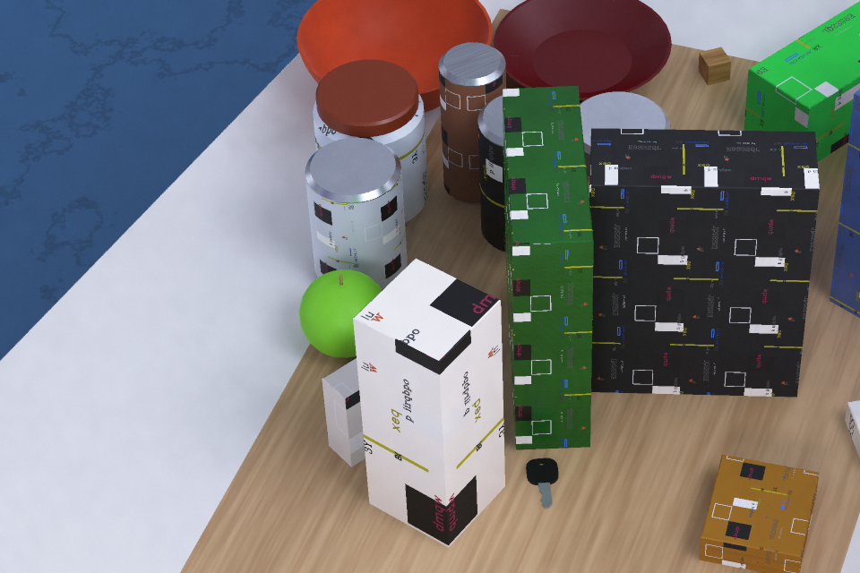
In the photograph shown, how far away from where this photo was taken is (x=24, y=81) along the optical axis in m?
3.257

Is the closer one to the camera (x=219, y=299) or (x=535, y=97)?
(x=535, y=97)

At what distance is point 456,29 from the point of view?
2028 millimetres

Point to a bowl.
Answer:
(391, 36)

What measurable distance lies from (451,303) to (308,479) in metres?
0.224

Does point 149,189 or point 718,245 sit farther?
point 149,189

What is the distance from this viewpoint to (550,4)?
206.0 centimetres

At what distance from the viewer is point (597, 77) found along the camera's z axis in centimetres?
201.0

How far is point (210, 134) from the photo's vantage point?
10.376 feet

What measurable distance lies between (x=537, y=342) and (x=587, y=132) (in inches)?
12.90

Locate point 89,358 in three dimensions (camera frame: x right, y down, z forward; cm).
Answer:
(-26.4, 5.6, 180.1)

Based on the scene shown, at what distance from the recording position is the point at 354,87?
1838 millimetres

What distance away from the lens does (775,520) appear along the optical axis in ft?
5.340

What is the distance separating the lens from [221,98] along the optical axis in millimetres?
3216

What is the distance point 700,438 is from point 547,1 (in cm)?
50.9

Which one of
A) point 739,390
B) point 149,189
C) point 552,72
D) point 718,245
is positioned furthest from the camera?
point 149,189

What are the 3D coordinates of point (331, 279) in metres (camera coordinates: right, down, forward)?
(-0.074, -0.005, 1.763)

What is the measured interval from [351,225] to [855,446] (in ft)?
1.355
